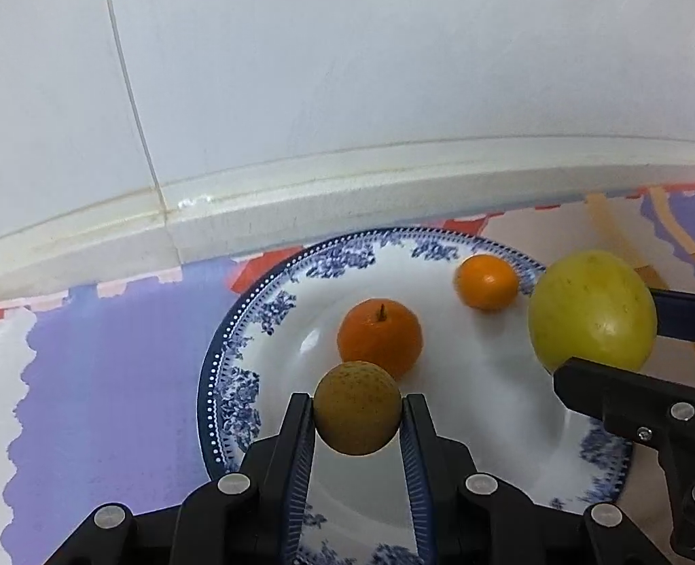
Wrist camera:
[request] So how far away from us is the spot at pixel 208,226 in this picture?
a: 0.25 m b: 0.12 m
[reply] a
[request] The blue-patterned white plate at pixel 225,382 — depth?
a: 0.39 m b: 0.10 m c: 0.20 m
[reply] c
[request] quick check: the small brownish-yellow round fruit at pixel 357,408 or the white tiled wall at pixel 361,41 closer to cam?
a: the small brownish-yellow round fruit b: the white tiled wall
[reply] a
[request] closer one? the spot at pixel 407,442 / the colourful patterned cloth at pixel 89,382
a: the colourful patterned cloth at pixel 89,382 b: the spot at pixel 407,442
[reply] b
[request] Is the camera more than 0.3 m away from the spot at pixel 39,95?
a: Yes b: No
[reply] b
